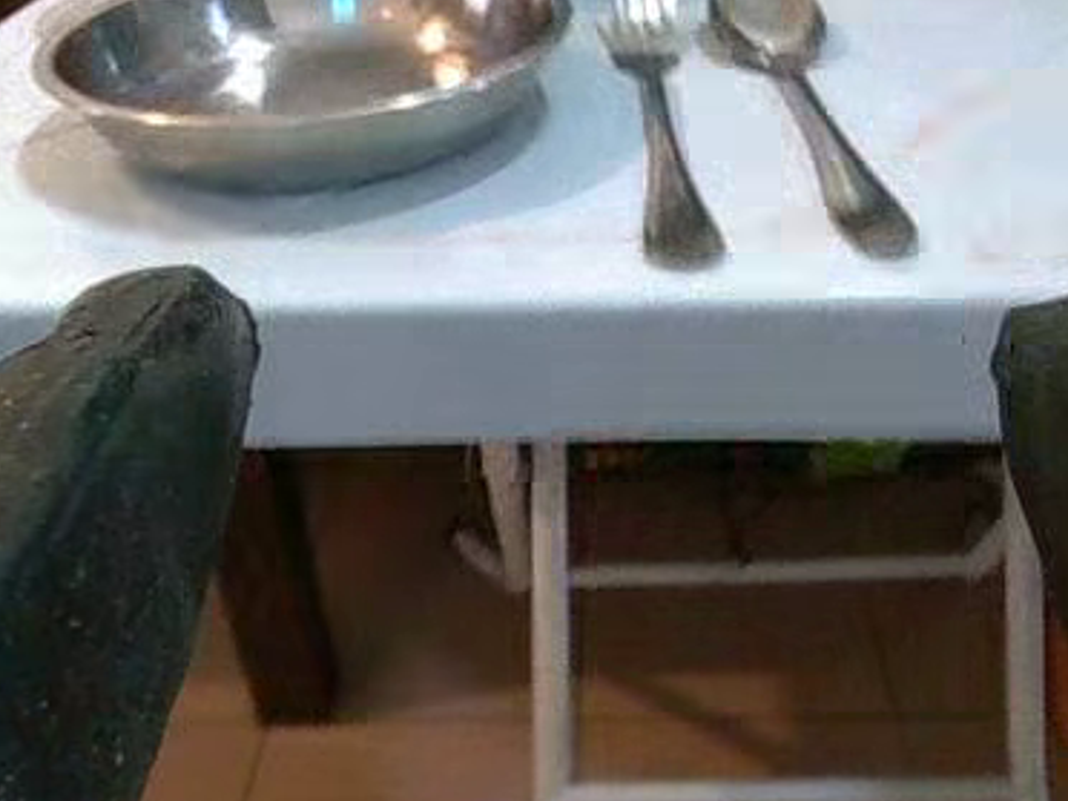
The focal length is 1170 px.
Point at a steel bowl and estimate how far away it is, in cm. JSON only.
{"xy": [343, 70], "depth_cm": 40.1}
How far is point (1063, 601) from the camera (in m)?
0.093
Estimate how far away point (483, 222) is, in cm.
30.7
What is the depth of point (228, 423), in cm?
9.5
